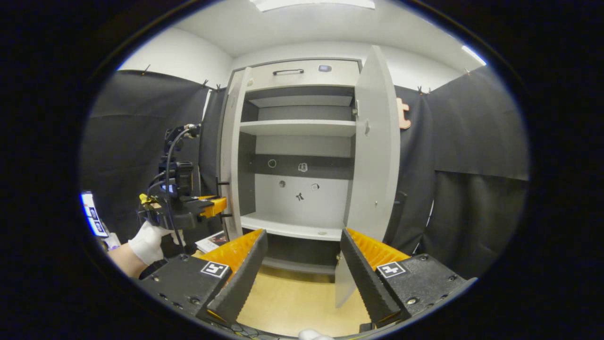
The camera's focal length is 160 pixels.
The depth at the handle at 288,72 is 17.6 inches.
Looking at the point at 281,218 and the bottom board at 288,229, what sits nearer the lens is the bottom board at 288,229.
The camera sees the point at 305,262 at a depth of 24.4 inches.
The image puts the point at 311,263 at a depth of 24.3 inches.
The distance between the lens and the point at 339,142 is 30.2 inches.
